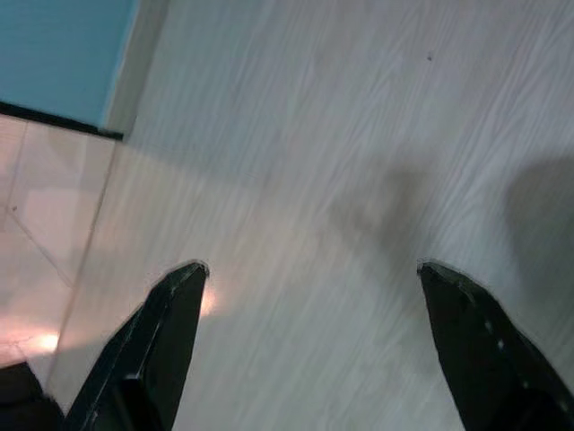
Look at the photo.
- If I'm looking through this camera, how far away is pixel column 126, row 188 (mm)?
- 871 millimeters.
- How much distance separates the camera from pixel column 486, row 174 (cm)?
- 46.0 centimeters.
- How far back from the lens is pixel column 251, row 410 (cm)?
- 62.6 centimeters.
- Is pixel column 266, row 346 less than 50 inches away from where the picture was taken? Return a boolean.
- True
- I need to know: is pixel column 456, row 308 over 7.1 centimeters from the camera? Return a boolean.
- True
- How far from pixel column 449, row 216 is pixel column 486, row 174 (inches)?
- 2.7 inches.
